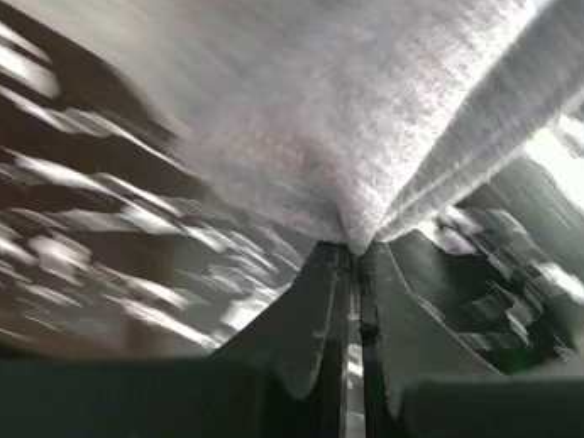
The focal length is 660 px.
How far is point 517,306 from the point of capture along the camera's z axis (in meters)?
0.278

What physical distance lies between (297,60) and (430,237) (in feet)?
0.350

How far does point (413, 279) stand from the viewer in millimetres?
111

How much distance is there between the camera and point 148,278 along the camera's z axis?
9.59 inches

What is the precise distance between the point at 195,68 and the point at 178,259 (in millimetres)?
91

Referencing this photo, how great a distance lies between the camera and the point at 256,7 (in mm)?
150

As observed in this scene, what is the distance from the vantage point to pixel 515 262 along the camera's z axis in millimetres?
251

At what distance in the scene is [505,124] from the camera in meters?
0.155

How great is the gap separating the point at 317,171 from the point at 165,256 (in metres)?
0.093

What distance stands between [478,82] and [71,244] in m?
0.145

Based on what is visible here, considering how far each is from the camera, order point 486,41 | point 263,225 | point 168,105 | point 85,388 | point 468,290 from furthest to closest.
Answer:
point 468,290
point 263,225
point 168,105
point 486,41
point 85,388

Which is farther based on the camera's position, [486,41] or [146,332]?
[146,332]

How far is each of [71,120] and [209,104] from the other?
0.043m

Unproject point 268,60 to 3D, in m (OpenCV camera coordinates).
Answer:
(-0.005, -0.037, 0.153)

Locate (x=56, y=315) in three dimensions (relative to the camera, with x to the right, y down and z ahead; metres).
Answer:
(-0.087, 0.035, 0.259)

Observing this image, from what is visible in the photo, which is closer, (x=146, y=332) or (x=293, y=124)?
(x=293, y=124)

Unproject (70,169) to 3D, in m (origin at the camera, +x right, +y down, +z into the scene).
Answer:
(-0.064, -0.015, 0.199)

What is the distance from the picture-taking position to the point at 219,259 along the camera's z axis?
238mm

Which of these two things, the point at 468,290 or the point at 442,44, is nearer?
the point at 442,44

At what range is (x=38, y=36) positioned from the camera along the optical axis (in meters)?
0.162

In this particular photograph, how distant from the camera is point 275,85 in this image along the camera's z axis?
0.153 m

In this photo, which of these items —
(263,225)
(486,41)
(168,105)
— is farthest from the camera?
(263,225)

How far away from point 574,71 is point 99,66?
4.62 inches
